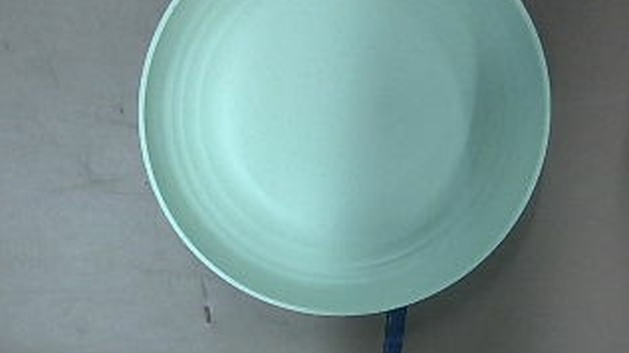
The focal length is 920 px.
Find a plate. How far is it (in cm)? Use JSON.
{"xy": [342, 108], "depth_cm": 46.6}
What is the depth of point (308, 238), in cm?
48.4
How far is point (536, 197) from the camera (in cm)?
48.5
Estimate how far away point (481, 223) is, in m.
0.471
